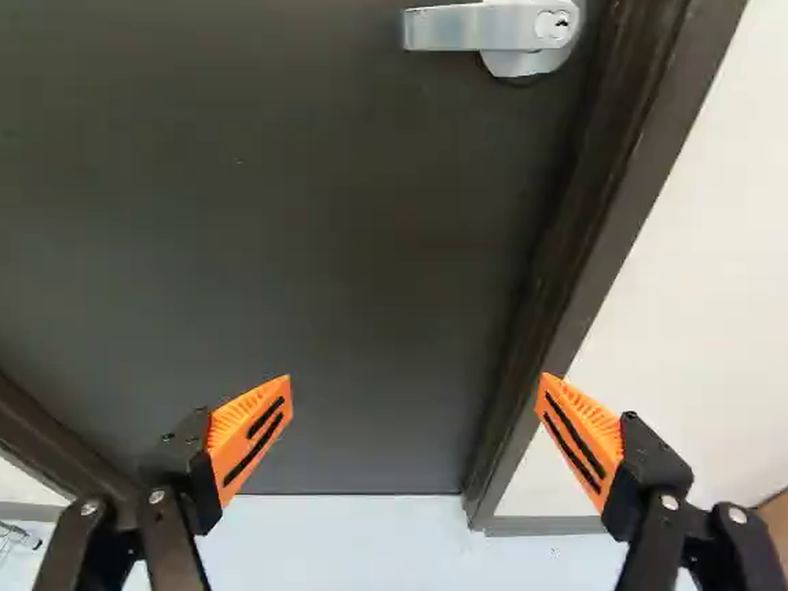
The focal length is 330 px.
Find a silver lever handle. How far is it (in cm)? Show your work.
Position in the image: (539, 24)
Opposite edges: (404, 33), (579, 22)
Apparent size = √((579 - 404)² + (33 - 22)²) = 175 px
Physical size ≈ 11.7 cm
Distance from the camera = focal length · physical size / apparent size = 330 · 11.7 / 175 = 22.1 cm
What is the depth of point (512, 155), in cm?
33.3
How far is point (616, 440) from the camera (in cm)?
12.5
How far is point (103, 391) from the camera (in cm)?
59.9
